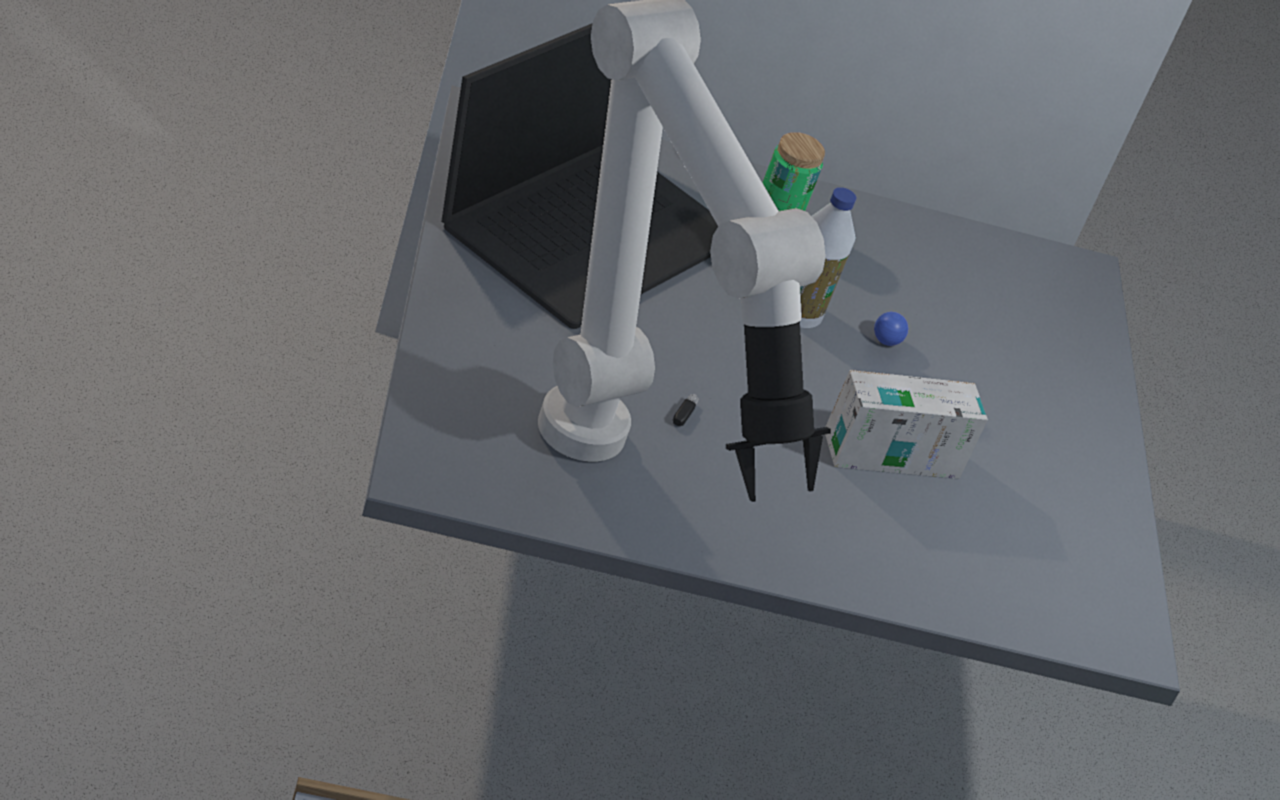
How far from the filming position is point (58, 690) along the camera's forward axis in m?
3.299

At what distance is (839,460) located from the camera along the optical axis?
3037 millimetres

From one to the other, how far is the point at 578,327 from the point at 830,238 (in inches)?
13.03

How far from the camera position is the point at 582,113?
129.81 inches

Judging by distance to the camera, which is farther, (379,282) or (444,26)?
(444,26)

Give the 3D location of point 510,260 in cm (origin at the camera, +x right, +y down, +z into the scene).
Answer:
(-16.0, -17.2, 315.4)

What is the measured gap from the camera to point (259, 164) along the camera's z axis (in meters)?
4.231

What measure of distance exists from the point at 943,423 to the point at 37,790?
1.210 m

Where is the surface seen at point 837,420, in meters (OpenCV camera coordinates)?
(0.236, 0.024, 3.049)

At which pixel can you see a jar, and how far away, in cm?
[794, 171], 328.8 cm

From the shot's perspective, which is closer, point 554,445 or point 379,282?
point 554,445

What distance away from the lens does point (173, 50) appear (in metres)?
4.404

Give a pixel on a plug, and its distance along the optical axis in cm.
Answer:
[685,410], 302.6 cm

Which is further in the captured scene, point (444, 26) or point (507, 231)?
point (444, 26)

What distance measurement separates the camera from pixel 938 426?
302.2 cm

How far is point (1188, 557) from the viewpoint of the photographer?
4.114m

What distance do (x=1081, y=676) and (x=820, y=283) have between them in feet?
1.984

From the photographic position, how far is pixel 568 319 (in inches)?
122.04
